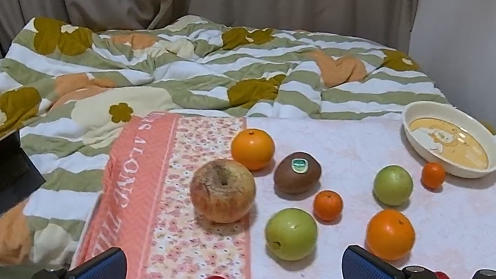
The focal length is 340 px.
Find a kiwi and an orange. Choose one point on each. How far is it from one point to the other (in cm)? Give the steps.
Kiwi: at (298, 171), depth ≈ 39.5 cm
Orange: at (391, 234), depth ≈ 32.1 cm
Difference across the image ≈ 11.0 cm
Depth difference = 39.5 − 32.1 = 7.4 cm
Total distance = √(difference across the image² + depth difference²) = √(11.0² + 7.4²) = 13.3 cm
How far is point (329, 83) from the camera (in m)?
1.024
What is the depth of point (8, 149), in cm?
67.4
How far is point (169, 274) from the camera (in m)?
0.330
